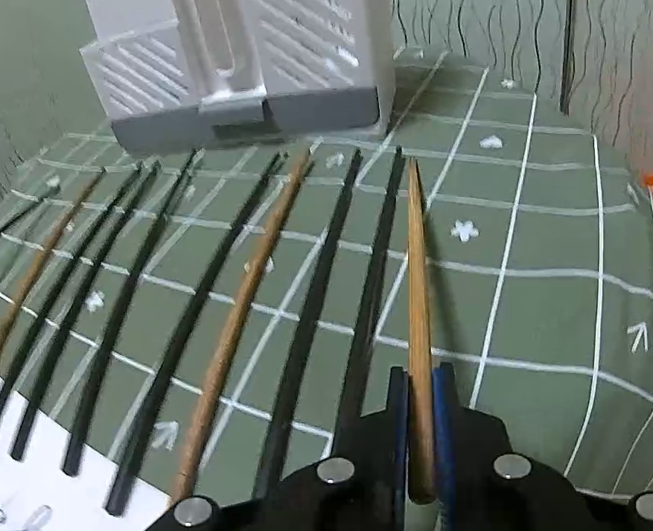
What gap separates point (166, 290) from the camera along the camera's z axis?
0.247 meters

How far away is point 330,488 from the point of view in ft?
0.248

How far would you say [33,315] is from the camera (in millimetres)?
262

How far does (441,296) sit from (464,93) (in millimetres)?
222

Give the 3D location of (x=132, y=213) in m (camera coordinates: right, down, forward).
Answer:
(-0.142, -0.037, 0.312)

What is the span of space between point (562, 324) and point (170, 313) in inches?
7.63

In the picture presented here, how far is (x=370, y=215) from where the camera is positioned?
0.256 metres

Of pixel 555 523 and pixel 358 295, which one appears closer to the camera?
pixel 555 523

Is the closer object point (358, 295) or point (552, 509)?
point (552, 509)

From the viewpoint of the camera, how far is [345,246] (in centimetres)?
24.2

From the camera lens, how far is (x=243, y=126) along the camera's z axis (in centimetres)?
33.2

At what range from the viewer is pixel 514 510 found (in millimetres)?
68

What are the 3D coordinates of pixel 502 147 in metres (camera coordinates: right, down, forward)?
(0.117, -0.081, 0.287)

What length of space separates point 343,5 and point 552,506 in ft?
0.912

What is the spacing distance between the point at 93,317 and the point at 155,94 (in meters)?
0.181

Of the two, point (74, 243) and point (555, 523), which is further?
point (74, 243)

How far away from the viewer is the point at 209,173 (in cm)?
32.6

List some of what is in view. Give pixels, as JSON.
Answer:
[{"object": "wooden chopstick", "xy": [418, 273]}]
